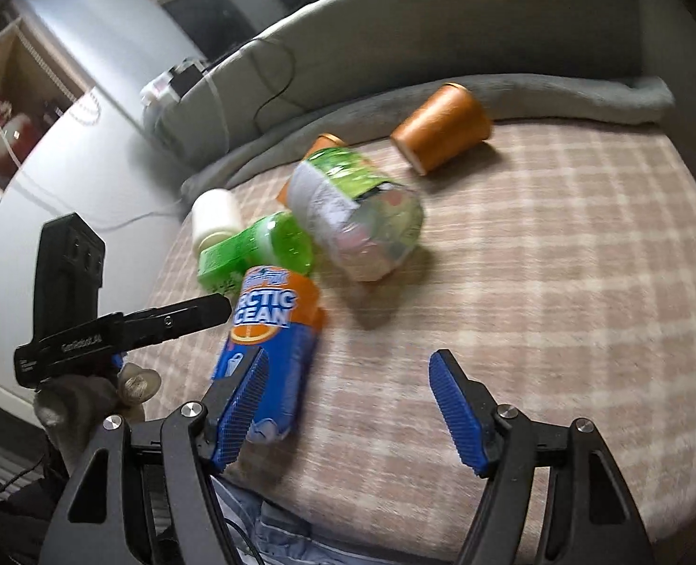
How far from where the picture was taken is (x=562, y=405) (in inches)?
4.96

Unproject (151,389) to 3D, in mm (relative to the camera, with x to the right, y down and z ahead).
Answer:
(-134, 74, 156)

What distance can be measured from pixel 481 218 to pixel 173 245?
54.7 centimetres

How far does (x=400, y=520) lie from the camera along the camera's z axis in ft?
0.442

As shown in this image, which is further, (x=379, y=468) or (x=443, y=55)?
(x=443, y=55)

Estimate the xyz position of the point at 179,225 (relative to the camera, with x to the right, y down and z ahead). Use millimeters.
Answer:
(-395, -134, 593)

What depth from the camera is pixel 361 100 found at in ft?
1.069

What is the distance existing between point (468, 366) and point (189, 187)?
0.586 m

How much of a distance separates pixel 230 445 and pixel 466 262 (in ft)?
0.645

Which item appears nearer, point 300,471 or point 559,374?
point 559,374

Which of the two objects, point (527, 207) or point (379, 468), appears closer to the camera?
point (379, 468)

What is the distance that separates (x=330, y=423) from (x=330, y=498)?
0.058 metres

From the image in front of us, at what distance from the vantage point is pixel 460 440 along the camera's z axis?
0.076 metres

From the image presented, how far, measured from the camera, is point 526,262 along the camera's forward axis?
0.602 feet

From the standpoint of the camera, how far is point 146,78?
43.5cm

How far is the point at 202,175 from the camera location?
1.643 ft

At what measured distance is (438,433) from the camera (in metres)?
0.157

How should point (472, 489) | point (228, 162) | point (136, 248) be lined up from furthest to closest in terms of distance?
point (136, 248), point (228, 162), point (472, 489)

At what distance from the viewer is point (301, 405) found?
21.1 centimetres

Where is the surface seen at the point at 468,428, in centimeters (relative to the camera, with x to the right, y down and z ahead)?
(3.6, 4.3, 7.2)

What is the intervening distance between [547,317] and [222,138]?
0.558 metres

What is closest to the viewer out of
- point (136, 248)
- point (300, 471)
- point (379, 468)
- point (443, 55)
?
point (379, 468)

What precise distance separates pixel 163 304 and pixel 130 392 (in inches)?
12.00
